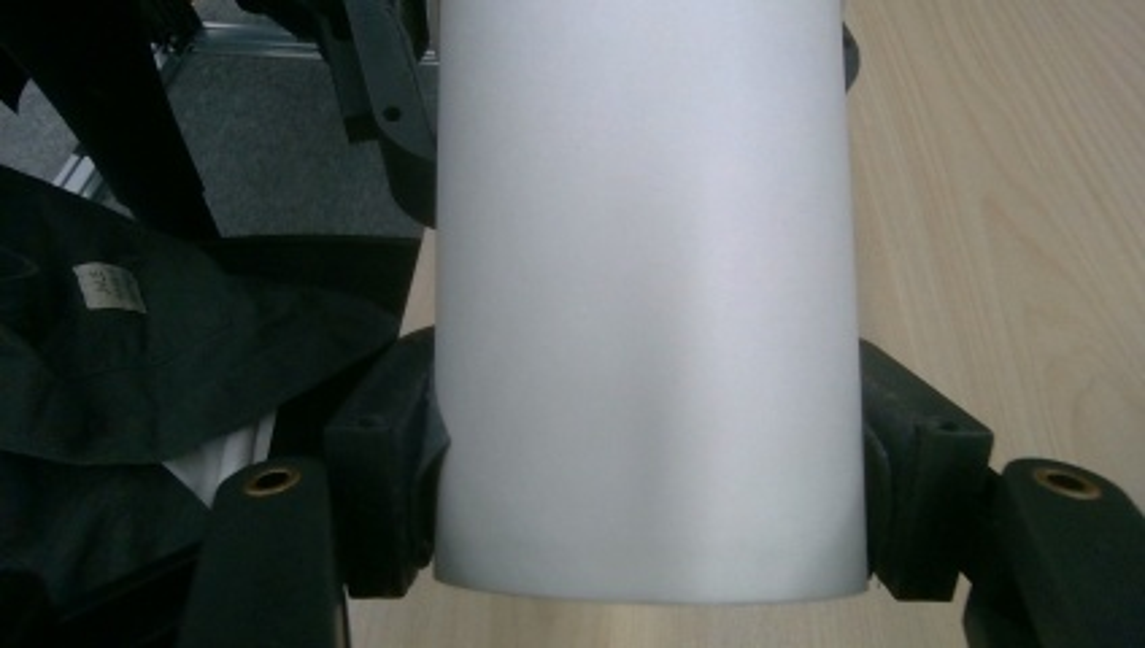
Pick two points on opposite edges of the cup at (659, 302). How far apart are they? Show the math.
Physical size: about 5.5 cm
Edges: (438, 302), (854, 302)
Size in the image = 854 - 438 = 416 px
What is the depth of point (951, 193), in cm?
26.1
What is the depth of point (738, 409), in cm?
6.8
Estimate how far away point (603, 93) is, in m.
0.069
